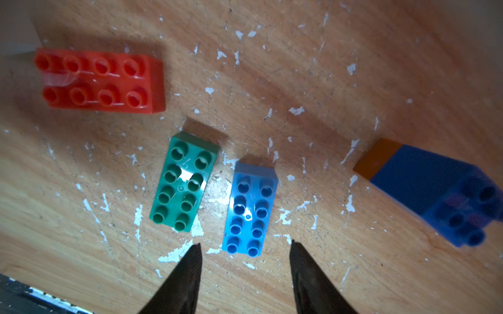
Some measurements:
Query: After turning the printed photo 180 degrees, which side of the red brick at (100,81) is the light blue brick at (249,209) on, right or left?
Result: Left
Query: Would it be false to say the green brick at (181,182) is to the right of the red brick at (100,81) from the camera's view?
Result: No
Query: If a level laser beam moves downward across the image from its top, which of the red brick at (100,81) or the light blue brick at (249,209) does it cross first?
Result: The red brick
